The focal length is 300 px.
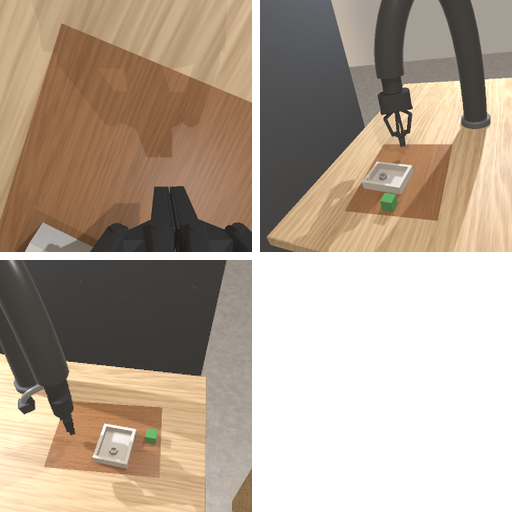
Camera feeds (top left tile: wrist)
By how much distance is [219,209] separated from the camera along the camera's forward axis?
18.0 cm

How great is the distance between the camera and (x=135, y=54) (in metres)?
0.16

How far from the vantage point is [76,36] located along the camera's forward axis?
16.2cm

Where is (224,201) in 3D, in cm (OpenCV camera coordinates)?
(6.0, 4.7, 17.8)

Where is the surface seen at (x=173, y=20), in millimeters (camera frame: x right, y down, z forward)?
(25, -56, 156)

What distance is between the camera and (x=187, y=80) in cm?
16.2

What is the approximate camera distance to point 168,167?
176 mm

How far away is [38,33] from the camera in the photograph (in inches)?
6.46

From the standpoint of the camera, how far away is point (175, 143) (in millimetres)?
172

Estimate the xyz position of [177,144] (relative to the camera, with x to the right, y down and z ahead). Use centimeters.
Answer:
(3.1, 1.1, 17.2)

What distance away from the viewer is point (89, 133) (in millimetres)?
175

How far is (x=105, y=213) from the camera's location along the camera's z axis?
188 mm
